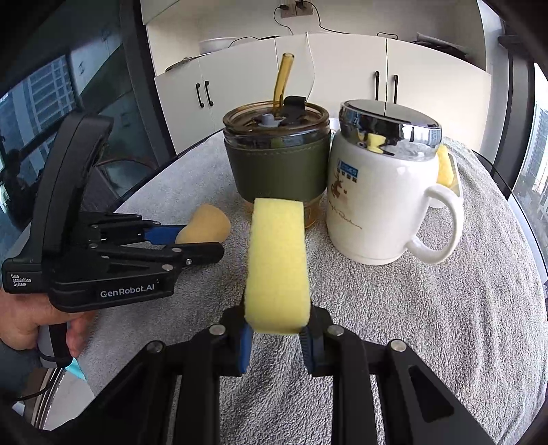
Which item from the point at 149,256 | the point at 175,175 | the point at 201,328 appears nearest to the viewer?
the point at 149,256

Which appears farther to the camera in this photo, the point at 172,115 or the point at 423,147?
the point at 172,115

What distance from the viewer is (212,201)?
0.852ft

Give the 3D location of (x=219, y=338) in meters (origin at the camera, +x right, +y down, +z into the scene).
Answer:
(-0.022, 0.039, 0.073)

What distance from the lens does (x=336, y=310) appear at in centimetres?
14.4

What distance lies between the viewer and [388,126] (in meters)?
0.094

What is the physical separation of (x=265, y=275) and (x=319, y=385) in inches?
3.56

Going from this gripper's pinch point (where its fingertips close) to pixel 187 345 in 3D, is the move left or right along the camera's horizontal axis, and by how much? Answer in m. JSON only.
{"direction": "left", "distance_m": 0.037}

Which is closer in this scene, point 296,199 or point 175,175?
point 296,199

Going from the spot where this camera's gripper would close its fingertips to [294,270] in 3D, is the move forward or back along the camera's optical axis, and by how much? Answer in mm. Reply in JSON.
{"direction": "back", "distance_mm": 48}

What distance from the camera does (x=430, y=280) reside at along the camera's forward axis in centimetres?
14.4

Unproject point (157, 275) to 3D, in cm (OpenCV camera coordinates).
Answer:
(-6.6, 2.1, 10.4)

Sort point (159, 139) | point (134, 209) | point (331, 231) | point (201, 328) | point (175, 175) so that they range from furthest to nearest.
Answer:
point (159, 139) → point (175, 175) → point (134, 209) → point (331, 231) → point (201, 328)

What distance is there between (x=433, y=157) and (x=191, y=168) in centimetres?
35.9

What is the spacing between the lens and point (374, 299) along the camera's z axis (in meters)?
0.145

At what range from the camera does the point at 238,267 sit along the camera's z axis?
18.2 centimetres

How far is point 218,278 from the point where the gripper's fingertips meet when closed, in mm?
68

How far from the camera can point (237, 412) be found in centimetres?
9.8

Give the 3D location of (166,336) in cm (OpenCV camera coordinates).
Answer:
(-8.7, 8.0, 14.0)

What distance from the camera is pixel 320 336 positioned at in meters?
0.074

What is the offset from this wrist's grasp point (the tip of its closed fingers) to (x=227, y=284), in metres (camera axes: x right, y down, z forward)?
(-0.041, 0.003, 0.041)

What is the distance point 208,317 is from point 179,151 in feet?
4.156

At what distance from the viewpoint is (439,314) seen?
0.121 m

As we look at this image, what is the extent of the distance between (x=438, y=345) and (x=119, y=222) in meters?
0.292

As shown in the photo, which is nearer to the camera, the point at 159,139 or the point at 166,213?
the point at 166,213

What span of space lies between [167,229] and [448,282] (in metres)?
0.264
